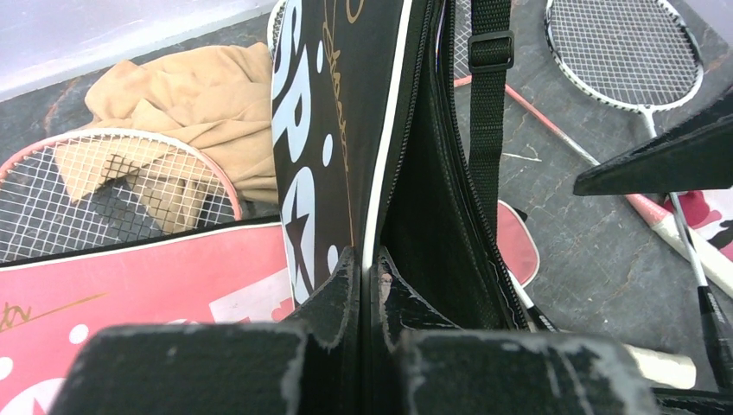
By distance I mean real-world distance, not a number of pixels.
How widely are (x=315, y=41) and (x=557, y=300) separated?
1.072ft

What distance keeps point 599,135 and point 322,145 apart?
15.15 inches

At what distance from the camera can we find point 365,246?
12.6 centimetres

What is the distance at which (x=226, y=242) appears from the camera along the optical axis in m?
0.33

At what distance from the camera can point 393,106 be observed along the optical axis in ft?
0.43

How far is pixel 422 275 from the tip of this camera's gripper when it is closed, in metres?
0.03

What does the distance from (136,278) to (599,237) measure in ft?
1.49

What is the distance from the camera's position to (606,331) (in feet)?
1.19

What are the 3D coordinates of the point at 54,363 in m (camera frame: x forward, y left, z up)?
(0.301, 0.259, -0.126)

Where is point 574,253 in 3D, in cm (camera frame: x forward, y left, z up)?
(38.9, -21.1, -4.7)

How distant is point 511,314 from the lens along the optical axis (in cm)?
14.7

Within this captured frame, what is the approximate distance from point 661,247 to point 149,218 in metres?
0.52

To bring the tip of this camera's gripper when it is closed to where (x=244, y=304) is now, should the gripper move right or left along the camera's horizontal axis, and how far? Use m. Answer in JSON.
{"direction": "left", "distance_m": 0.106}

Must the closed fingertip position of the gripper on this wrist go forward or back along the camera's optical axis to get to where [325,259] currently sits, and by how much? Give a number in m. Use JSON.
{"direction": "forward", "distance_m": 0.042}

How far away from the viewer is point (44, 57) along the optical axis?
421mm

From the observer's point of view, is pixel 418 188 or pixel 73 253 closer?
pixel 418 188

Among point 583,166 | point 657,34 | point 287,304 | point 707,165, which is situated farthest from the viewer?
point 657,34

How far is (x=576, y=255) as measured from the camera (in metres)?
0.39

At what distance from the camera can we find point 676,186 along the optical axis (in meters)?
0.16

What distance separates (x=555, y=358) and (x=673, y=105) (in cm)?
56.2

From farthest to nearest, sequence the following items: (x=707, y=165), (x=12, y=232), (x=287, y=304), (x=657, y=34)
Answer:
(x=657, y=34)
(x=12, y=232)
(x=287, y=304)
(x=707, y=165)

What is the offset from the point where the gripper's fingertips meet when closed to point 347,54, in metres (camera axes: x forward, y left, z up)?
(0.027, 0.010, 0.091)

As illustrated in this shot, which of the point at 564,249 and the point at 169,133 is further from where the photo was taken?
the point at 564,249

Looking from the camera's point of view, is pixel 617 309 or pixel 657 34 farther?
pixel 657 34

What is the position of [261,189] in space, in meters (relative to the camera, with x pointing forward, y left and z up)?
(0.360, 0.107, 0.018)

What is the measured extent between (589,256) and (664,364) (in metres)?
0.11

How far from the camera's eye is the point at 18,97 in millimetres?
416
